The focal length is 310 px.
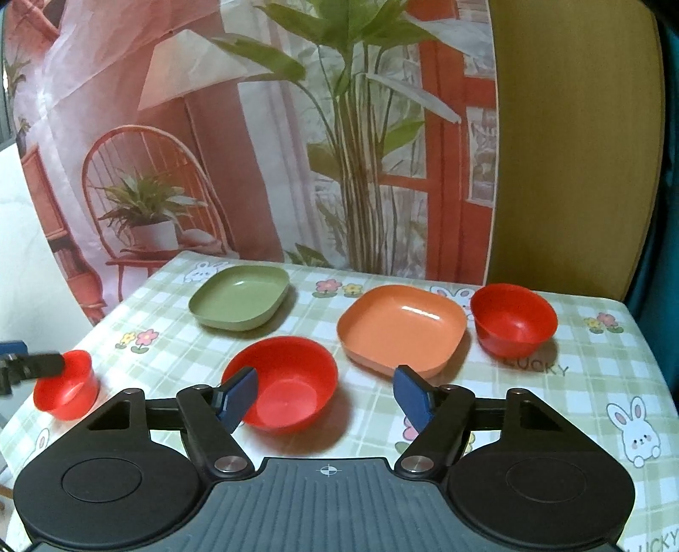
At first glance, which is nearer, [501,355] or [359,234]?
[501,355]

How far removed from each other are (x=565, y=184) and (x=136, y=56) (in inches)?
30.40

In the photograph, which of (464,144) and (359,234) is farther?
(359,234)

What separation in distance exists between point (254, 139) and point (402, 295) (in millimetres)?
347

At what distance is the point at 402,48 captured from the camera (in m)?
0.328

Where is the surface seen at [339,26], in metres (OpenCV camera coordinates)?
(0.018, -0.378, 0.325)

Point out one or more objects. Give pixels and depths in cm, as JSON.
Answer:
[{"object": "table", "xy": [594, 382], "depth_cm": 28.0}, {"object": "green plate", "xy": [240, 302], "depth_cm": 49.3}, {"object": "orange plate", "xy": [401, 327], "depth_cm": 40.6}, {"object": "printed backdrop", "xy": [255, 149], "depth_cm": 49.1}]

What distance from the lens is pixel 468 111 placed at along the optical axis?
0.356 metres

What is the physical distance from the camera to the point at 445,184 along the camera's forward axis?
0.436 metres

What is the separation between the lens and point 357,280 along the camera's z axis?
0.523 meters

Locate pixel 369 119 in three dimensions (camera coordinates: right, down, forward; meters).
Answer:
(0.063, -0.260, 0.410)

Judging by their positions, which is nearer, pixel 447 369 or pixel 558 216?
pixel 447 369

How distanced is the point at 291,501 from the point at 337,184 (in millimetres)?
503

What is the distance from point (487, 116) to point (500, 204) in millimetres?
139

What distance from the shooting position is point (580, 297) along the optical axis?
41.6cm

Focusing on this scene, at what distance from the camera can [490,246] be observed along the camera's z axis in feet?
1.506

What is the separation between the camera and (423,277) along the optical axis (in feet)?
1.806

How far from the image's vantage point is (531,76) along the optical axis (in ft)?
1.002
